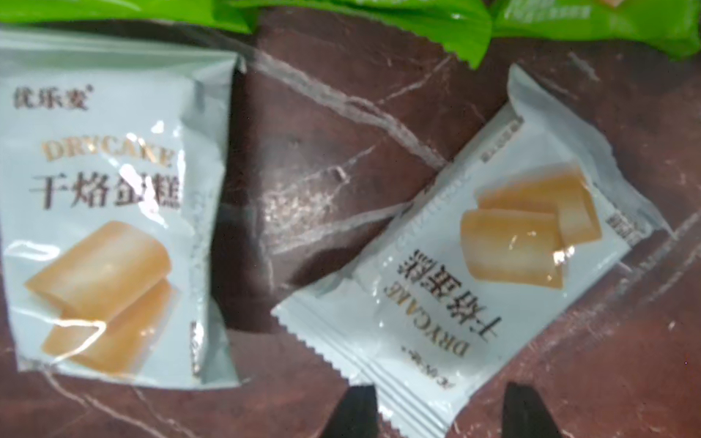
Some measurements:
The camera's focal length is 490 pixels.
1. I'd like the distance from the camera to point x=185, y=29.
Roughly 11.8 centimetres.
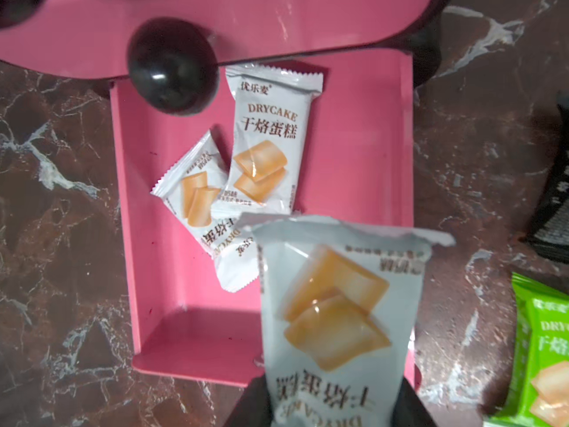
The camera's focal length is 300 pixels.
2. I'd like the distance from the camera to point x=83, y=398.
Roughly 27.9 centimetres.
